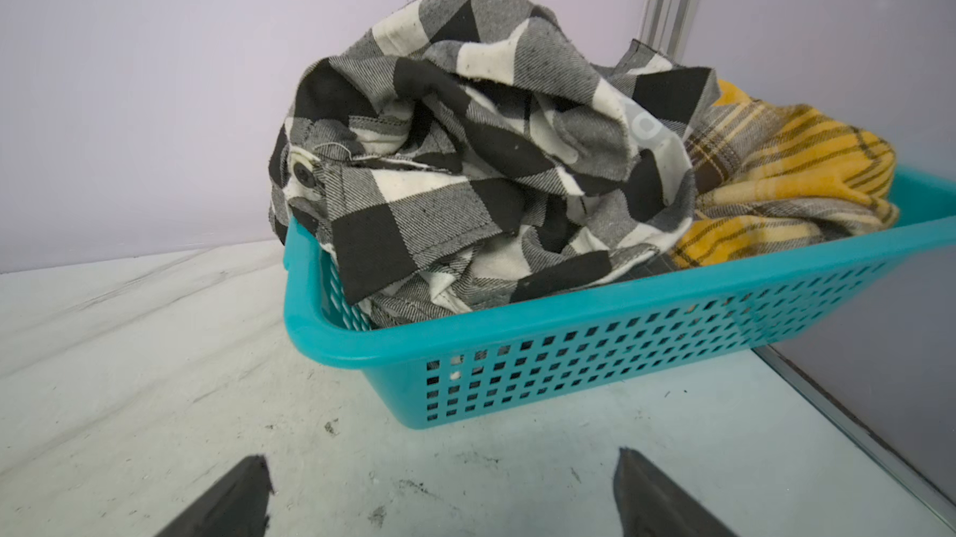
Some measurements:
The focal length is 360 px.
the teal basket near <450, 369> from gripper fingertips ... 68 mm
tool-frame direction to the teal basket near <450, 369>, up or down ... Down
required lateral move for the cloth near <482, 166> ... Right
